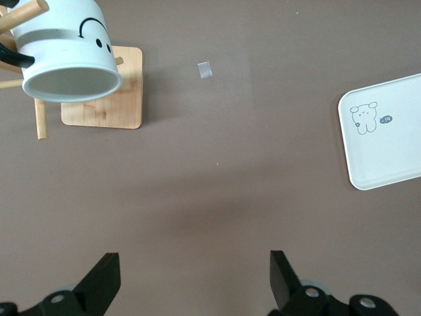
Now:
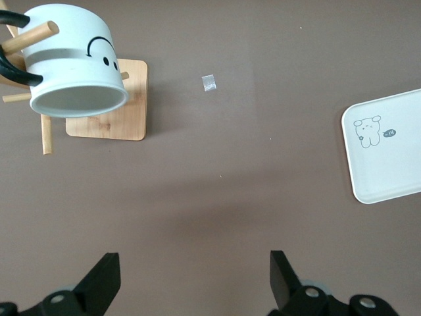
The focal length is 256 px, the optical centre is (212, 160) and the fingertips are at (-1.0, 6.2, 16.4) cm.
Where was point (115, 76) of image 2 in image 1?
[108, 59]
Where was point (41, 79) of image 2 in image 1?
[33, 61]
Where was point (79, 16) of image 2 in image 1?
out of view
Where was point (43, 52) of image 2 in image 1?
[34, 33]
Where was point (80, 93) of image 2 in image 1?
[73, 75]
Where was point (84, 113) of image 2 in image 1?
[78, 98]
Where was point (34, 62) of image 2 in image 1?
[25, 43]
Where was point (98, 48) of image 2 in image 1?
[90, 29]
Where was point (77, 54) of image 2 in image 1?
[69, 35]
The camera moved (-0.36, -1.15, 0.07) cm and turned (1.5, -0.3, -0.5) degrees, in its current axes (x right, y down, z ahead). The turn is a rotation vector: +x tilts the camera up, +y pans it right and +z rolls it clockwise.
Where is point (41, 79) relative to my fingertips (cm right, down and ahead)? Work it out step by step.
Match in image 1: (33, 61)
Lens distortion: small
Without the rotation = (33, 61) rotated by (-1.5, 0.3, 0.5) degrees = (38, 67)
Parallax in y = 67 - 79 = -12 px
Pixels from centre = 67 - 160 = -93 px
Depth = (focal length * move down - pixels from centre * move ahead) / parallax = (256 * (-1.15) - (-93) * 0.07) / (-12) = (-294.4 - (-6.51)) / (-12) = -287.89 / (-12) = 24.0 cm
Right of the camera ≈ -16.3 cm
Down from the camera ≈ -7.7 cm
Offset = (right, down, depth) - fingertips = (-16.3, -7.7, 24.0) - (-1.0, 6.2, 16.4) = (-15.3, -13.9, 7.6) cm
Would the fingertips close on that exact spot? no
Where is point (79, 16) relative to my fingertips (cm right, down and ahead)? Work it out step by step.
Match in image 1: out of view, so can't triangulate
Estimated depth ≈ 24.6 cm
Right of the camera ≈ -13.0 cm
Down from the camera ≈ -14.0 cm
Offset = (right, down, depth) - fingertips = (-13.0, -14.0, 24.6) - (-1.0, 6.2, 16.4) = (-12.0, -20.2, 8.2) cm
Would the fingertips close on that exact spot? no
